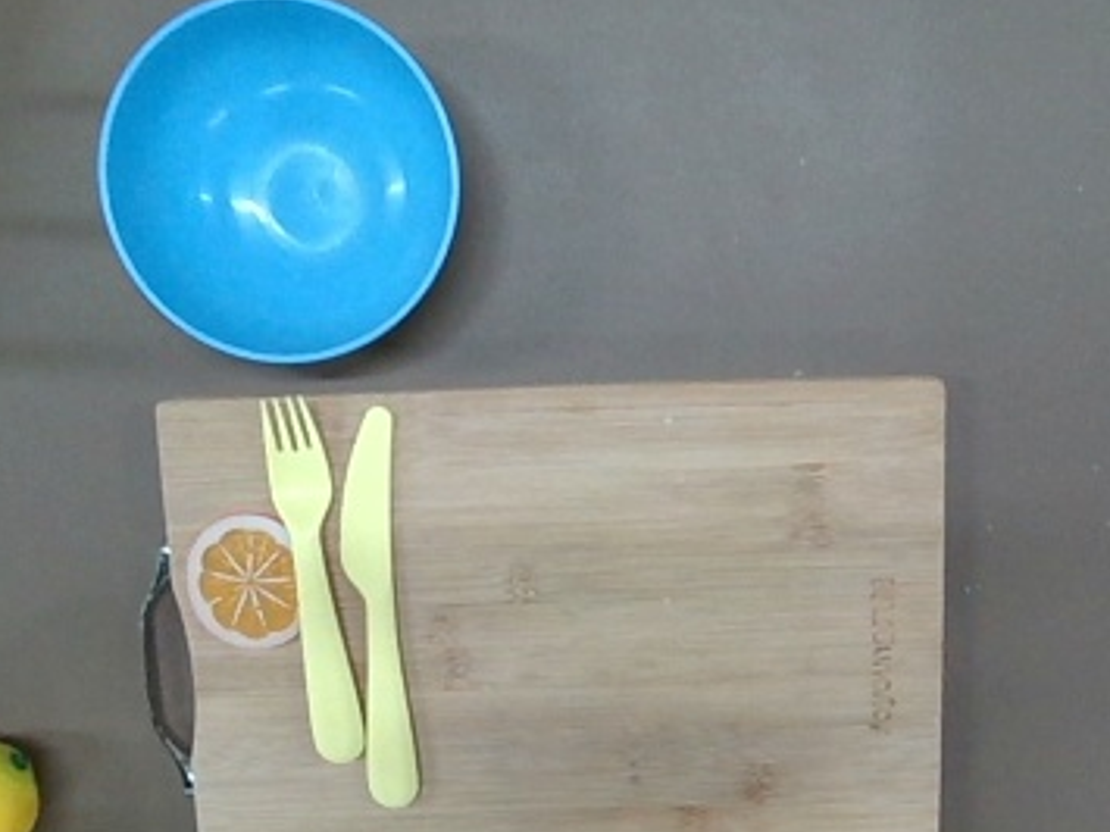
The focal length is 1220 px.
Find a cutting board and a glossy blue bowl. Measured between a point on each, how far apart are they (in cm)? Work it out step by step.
Cutting board: pixel (673, 583), depth: about 51.7 cm
Glossy blue bowl: pixel (276, 142), depth: about 48.2 cm
Gap in the image plane: about 23.8 cm
Depth gap = 51.7 - 48.2 = 3.5 cm
Distance = sqrt(gap in the image plane^2 + depth gap^2) = sqrt(23.8^2 + 3.5^2) = 24.1 cm
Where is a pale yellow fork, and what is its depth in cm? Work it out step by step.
Pixel: (298, 458)
Opposite edges: (287, 399), (347, 760)
Size in pixels = sqrt((347 - 287)^2 + (760 - 399)^2) = 366 px
True size: about 15.6 cm
Distance from the camera = focal length * true size / size in pixels = 1220 * 15.6 / 366 = 52.0 cm
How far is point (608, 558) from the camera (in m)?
0.52
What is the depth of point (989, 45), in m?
0.49
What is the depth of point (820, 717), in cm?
52.7
